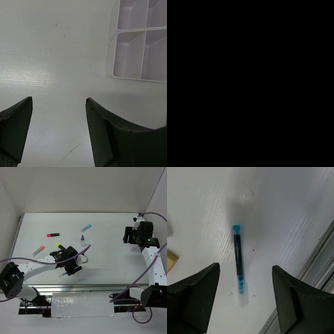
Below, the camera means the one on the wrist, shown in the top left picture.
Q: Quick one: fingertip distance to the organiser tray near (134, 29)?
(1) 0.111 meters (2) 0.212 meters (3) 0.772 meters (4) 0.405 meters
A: (2) 0.212 meters
